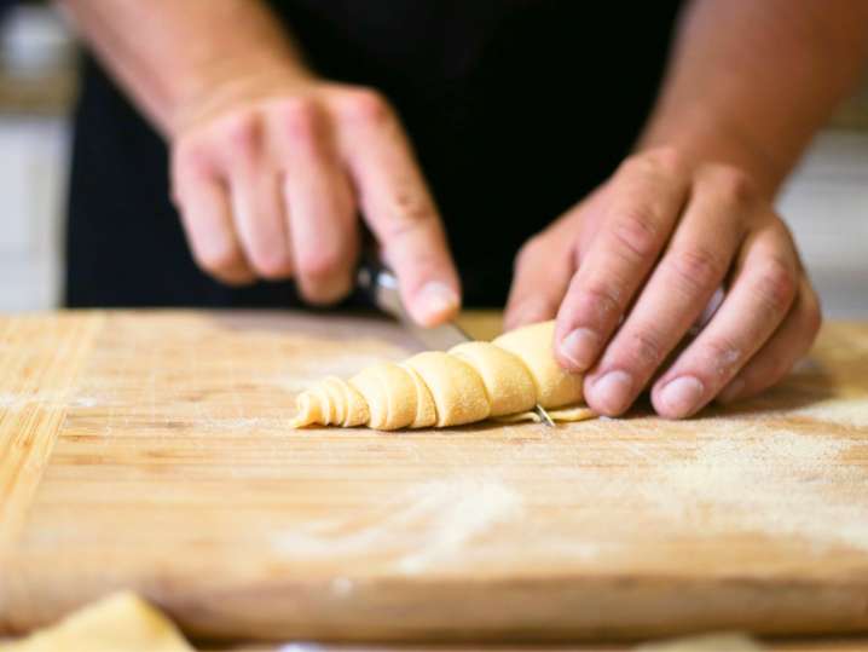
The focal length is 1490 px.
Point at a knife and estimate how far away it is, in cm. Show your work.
Pixel: (426, 335)
Edges: (358, 272), (554, 425)
Apparent size = √((554 − 358)² + (425 − 272)²) = 249 px
Real size ≈ 8.7 cm
Distance from the camera = focal length × real size ÷ apparent size = 1490 × 8.7 ÷ 249 = 52.1 cm
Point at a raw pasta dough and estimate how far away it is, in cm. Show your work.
Pixel: (451, 387)
Edges: (299, 407), (577, 375)
Apparent size = √((577 − 299)² + (407 − 375)²) = 280 px
Real size ≈ 8.2 cm
Distance from the camera = focal length × real size ÷ apparent size = 1490 × 8.2 ÷ 280 = 43.6 cm
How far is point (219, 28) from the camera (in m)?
0.570
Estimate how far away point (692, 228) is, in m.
0.470
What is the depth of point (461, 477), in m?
0.402
